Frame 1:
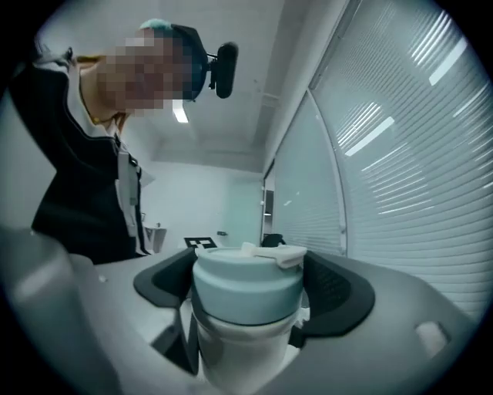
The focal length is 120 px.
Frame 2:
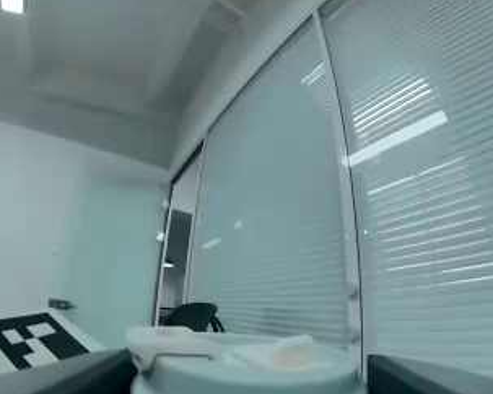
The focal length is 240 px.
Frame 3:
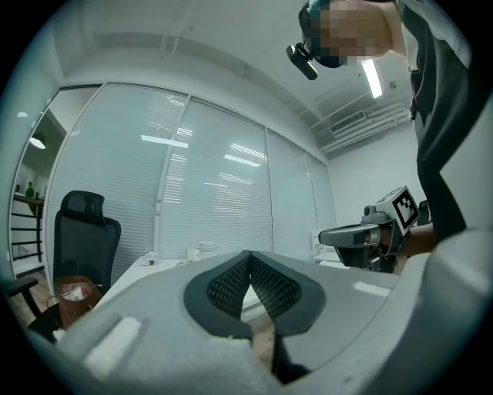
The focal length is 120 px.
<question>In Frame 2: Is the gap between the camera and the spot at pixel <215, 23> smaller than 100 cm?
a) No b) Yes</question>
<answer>a</answer>
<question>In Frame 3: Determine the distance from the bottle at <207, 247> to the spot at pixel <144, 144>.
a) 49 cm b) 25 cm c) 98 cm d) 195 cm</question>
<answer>c</answer>
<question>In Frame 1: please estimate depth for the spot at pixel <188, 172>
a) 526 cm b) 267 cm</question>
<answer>b</answer>
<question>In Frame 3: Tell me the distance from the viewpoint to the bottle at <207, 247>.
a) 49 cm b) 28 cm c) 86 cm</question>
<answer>a</answer>
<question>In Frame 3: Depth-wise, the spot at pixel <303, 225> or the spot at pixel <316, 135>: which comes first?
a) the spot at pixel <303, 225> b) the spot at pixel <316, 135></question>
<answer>a</answer>
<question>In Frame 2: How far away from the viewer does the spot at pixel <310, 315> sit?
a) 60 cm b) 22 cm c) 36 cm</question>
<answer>a</answer>
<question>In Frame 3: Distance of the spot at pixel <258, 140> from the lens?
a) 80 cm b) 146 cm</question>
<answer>b</answer>
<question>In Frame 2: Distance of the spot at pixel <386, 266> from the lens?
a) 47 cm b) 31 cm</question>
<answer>a</answer>
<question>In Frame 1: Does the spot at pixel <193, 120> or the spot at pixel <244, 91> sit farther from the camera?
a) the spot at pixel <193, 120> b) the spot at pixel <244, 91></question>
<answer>a</answer>
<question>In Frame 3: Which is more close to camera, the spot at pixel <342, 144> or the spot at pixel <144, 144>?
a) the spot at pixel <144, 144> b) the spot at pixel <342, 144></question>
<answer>a</answer>
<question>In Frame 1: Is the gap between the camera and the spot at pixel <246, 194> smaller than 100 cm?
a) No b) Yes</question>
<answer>a</answer>
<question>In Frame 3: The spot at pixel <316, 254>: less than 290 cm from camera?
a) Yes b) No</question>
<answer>a</answer>
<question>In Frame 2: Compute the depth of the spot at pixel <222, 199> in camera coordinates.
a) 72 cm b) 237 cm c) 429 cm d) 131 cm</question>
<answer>d</answer>
